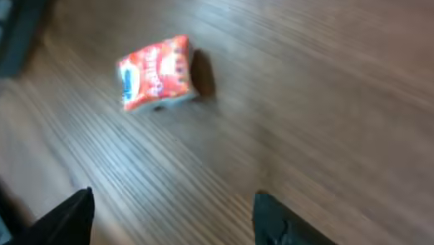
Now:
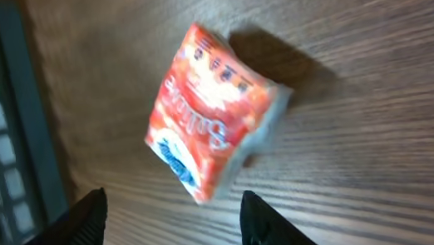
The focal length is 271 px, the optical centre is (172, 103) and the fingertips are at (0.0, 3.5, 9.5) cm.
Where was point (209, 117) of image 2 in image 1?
[160, 79]
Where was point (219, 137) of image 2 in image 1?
[156, 90]
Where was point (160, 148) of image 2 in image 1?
[125, 72]
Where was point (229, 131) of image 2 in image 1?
[162, 91]
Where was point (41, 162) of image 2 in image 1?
[29, 10]
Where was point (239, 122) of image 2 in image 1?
[168, 91]
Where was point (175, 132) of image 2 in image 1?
[139, 72]
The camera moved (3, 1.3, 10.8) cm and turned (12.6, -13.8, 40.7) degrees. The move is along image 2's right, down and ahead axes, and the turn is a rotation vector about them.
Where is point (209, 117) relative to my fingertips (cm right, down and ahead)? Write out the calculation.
Match in image 1: (160, 79)
Lens distortion: small
Corrected for the turn = (160, 79) rotated by (-12.6, 13.8, -40.7) degrees = (228, 125)
Parallax in x = 228 - 209 = 19 px
Pixels from centre = 228 - 172 = 56 px
Depth = (focal length * move right - pixels from centre * move ahead) / parallax = (271 * 3 - 56 * 10.8) / 19 = (813 - 604.8) / 19 = 208.2 / 19 = 11.0 cm
Right of the camera = (x - centre x) * depth / focal length = (209 - 172) * 11.0 / 271 = 1.5 cm
Down from the camera = (y - centre y) * depth / focal length = (117 - 103) * 11.0 / 271 = 0.6 cm
From the fingertips = (right, down, depth) - fingertips = (1.5, 0.6, 11.0) - (0.0, 3.5, 9.5) = (1.5, -2.9, 1.5) cm
Would closing now pinch that exact spot? no
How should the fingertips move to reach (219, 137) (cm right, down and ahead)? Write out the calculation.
Match in image 1: (156, 90)
Lens distortion: small
Corrected for the turn = (156, 90) rotated by (-12.6, 13.8, -40.7) degrees = (233, 137)
Parallax in x = 233 - 219 = 14 px
Pixels from centre = 233 - 172 = 61 px
Depth = (focal length * move right - pixels from centre * move ahead) / parallax = (271 * 3 - 61 * 10.8) / 14 = (813 - 658.8) / 14 = 154.2 / 14 = 11.0 cm
Right of the camera = (x - centre x) * depth / focal length = (219 - 172) * 11.0 / 271 = 1.9 cm
Down from the camera = (y - centre y) * depth / focal length = (137 - 103) * 11.0 / 271 = 1.4 cm
From the fingertips = (right, down, depth) - fingertips = (1.9, 1.4, 11.0) - (0.0, 3.5, 9.5) = (1.9, -2.1, 1.5) cm
Would closing now pinch that exact spot? no
